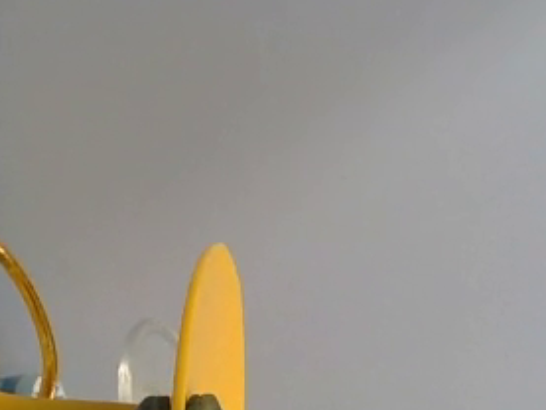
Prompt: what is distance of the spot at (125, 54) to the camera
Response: About 73.8cm.

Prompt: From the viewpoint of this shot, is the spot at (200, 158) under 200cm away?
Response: yes

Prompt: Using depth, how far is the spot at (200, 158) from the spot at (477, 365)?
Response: About 31.8cm, straight-line.

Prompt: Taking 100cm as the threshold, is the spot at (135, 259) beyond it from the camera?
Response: no

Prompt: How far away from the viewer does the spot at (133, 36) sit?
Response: It's about 73.6cm away.

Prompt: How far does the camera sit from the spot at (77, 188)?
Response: Around 74.9cm.

